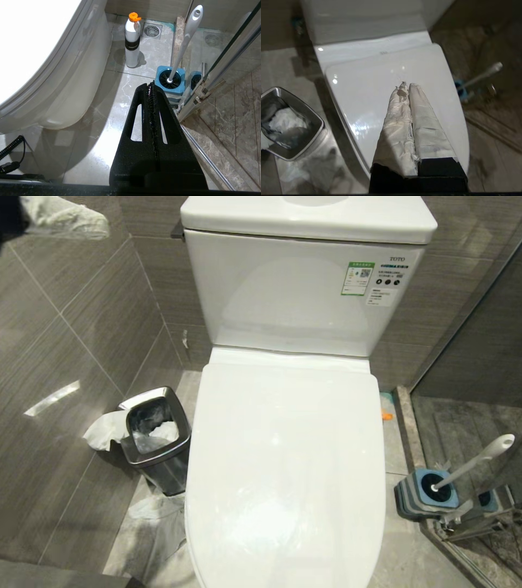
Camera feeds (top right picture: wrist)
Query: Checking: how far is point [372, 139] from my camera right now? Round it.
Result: 0.50 m
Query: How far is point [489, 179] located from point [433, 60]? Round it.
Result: 0.86 m
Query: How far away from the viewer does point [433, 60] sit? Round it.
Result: 0.60 m
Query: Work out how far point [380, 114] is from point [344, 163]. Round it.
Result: 0.48 m
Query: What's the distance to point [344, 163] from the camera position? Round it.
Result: 0.86 m
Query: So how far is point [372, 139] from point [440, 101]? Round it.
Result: 0.25 m
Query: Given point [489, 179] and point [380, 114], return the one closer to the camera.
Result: point [380, 114]
